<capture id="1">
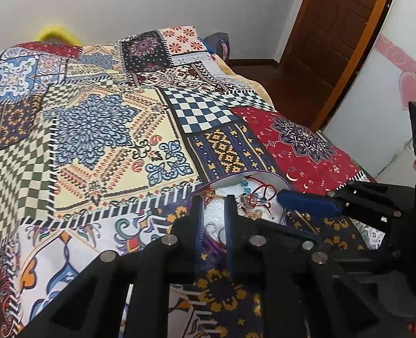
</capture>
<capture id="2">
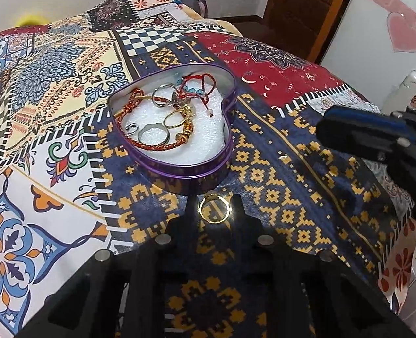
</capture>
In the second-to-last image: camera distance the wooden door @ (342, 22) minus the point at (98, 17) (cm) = 24.2
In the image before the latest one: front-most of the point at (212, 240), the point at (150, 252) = point at (150, 252)
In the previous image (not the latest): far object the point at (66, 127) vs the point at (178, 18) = point at (178, 18)
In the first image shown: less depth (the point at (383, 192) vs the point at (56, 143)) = point at (383, 192)
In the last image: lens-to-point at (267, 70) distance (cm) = 19.5
